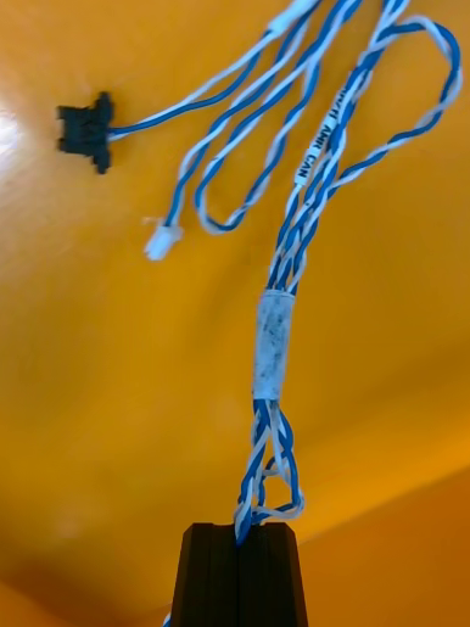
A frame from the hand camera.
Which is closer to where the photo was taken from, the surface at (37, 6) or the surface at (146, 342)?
the surface at (37, 6)

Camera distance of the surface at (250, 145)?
approximately 101mm

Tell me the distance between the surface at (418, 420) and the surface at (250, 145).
approximately 95mm

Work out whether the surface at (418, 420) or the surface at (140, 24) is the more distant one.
the surface at (418, 420)

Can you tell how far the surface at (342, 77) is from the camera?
approximately 95mm

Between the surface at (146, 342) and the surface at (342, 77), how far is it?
approximately 78mm

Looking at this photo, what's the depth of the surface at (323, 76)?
approximately 94mm

